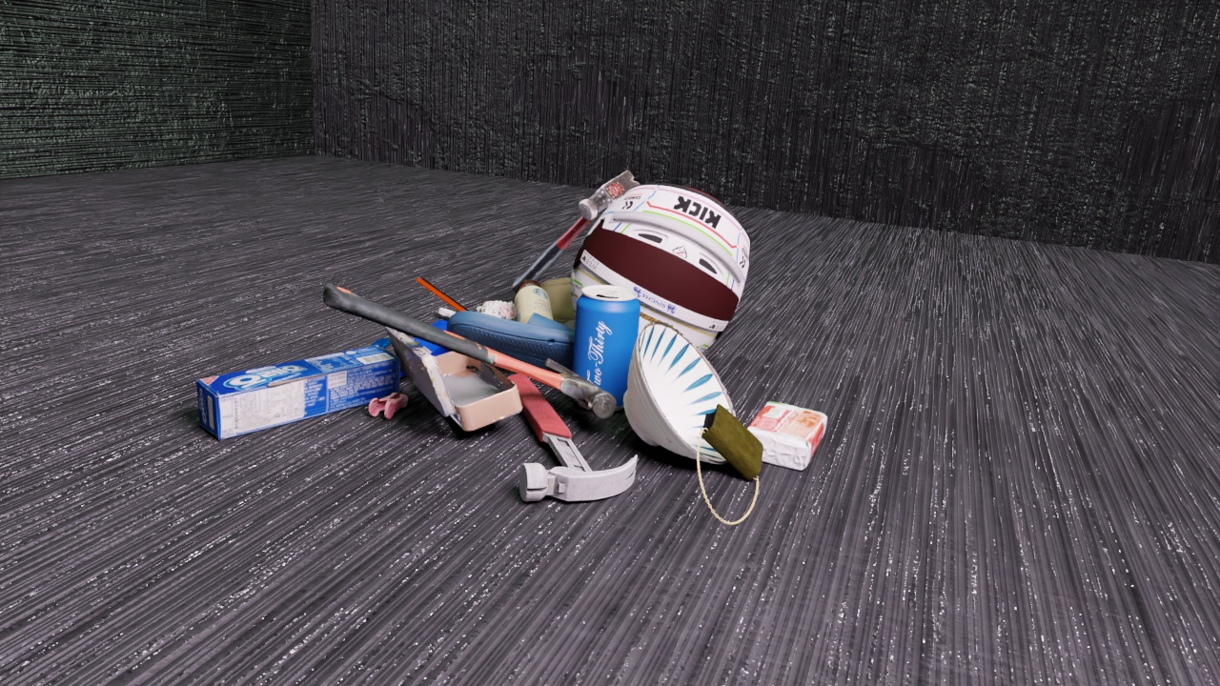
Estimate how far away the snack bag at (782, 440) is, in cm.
101.1
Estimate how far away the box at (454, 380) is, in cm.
103.2
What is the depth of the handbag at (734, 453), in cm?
88.5
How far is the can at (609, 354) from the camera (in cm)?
109.0
